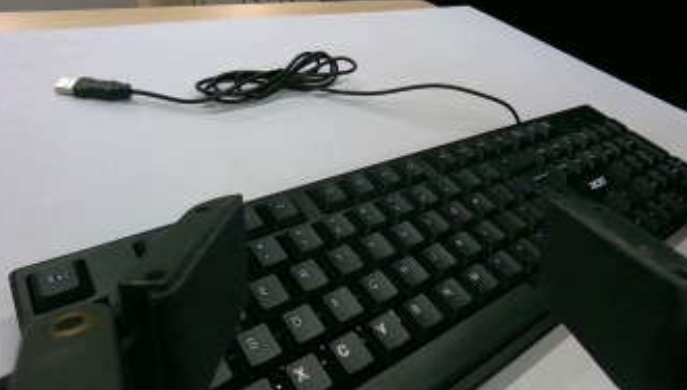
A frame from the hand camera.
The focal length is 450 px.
How far from the camera would you say the spot at [127, 349] is?
[A] 0.065 metres
[B] 0.033 metres
Answer: A
How far from the camera would you say the spot at [351, 148] is?
[A] 0.313 metres
[B] 0.570 metres
Answer: A
How far from the camera would you say the spot at [84, 355] is?
[A] 0.060 metres
[B] 0.085 metres
Answer: A
